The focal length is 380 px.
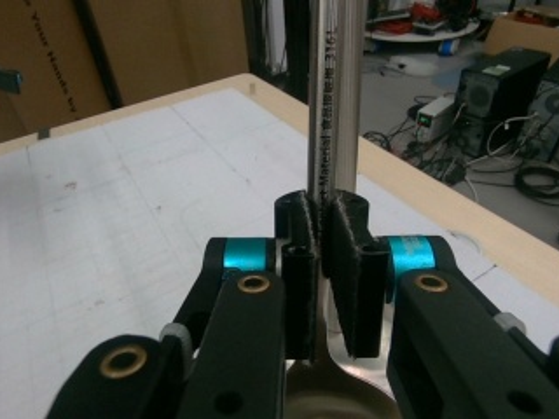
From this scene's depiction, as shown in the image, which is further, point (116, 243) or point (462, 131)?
point (462, 131)

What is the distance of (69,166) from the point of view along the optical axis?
0.577 meters

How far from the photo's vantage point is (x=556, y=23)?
213.2cm

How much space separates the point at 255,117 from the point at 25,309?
17.29 inches

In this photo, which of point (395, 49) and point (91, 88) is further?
point (395, 49)

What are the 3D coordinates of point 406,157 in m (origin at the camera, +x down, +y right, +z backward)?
(-0.231, 0.568, -1.703)

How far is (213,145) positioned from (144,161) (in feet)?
0.351

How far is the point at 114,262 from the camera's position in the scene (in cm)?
40.8

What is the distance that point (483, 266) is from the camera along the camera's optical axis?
0.367 m

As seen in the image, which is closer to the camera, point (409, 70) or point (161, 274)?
point (161, 274)

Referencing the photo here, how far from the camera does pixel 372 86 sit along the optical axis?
7.667 feet

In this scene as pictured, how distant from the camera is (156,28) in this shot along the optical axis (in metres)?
1.832

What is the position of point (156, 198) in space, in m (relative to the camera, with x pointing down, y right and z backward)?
(-0.015, -0.161, -0.496)

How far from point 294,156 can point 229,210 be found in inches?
5.59

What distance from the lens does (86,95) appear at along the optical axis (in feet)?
5.755

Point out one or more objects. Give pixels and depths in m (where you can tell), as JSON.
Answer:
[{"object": "steel shaft", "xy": [322, 175], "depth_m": 0.098}, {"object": "bowl", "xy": [336, 397]}]

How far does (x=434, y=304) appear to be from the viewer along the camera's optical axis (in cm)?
6.2

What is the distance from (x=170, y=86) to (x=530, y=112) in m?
1.684
